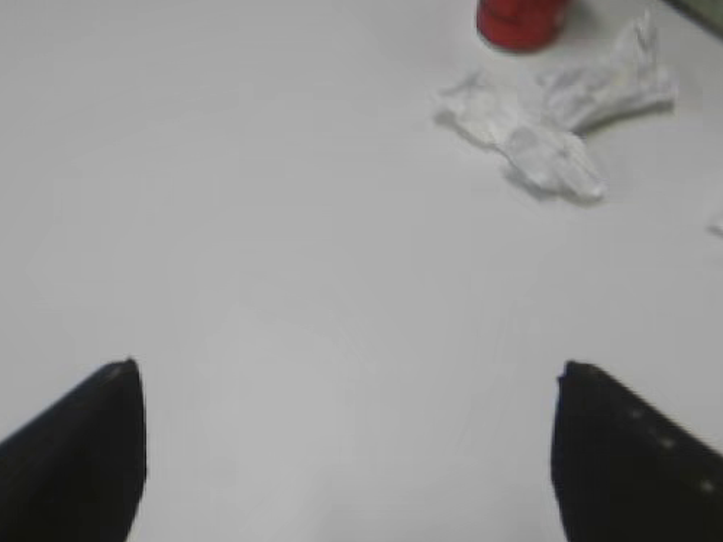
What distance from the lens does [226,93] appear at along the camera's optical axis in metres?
0.45

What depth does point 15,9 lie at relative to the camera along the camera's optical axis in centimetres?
48.5

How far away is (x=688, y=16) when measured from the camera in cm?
46.7

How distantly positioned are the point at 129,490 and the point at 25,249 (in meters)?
0.33

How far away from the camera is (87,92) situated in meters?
0.45

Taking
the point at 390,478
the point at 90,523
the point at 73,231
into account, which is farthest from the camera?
the point at 73,231

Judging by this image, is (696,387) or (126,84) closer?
(696,387)

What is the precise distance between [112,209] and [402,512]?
0.23 m

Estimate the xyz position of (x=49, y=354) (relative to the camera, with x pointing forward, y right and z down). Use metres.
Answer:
(0.368, -0.161, 0.043)

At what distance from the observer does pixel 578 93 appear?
40.2 centimetres

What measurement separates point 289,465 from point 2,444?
0.26 metres

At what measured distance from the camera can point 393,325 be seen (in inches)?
14.64

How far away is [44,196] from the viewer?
0.41 metres

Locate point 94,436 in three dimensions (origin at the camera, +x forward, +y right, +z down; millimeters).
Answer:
(98, -37, 23)

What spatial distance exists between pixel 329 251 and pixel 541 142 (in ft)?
0.44

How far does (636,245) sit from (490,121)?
0.11 m

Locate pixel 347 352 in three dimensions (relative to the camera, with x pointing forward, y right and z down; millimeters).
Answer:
(365, -7, 42)

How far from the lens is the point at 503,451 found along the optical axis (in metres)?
0.34

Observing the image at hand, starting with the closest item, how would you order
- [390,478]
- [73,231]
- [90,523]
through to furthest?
[90,523] < [390,478] < [73,231]

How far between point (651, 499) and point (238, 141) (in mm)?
372

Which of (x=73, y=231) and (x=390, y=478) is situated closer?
(x=390, y=478)

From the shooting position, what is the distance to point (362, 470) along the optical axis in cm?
33.9

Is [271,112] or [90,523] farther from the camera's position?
[271,112]
